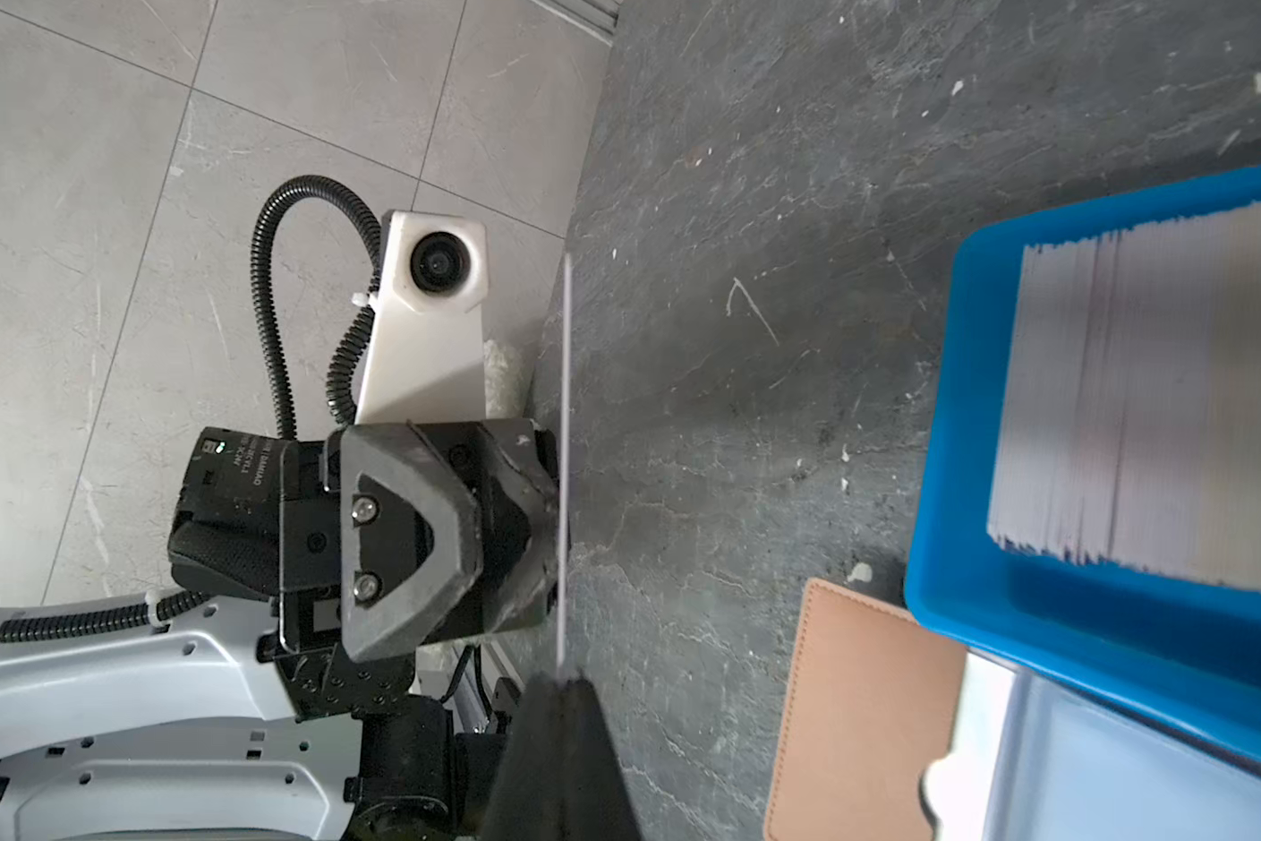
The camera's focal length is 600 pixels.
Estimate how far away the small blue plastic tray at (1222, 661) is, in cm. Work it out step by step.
Real size ~ 13.3 cm
Edges: (1124, 705), (1153, 188)
Size in pixels = sqrt((1153 - 1124)**2 + (705 - 188)**2) = 518 px
Depth = focal length * real size / size in pixels = 600 * 13.3 / 518 = 15.4 cm
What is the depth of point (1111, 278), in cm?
16.7
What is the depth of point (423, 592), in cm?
15.3
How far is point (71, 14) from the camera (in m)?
0.594
